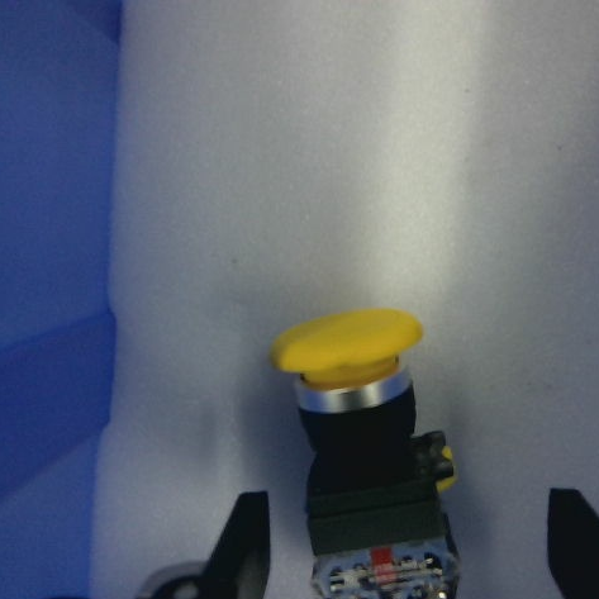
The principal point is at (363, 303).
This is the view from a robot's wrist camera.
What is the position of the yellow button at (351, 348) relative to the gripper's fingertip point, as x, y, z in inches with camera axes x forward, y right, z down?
(-0.9, -0.6, -1.9)

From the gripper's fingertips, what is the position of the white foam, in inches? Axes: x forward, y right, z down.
(0.2, 1.2, -3.7)

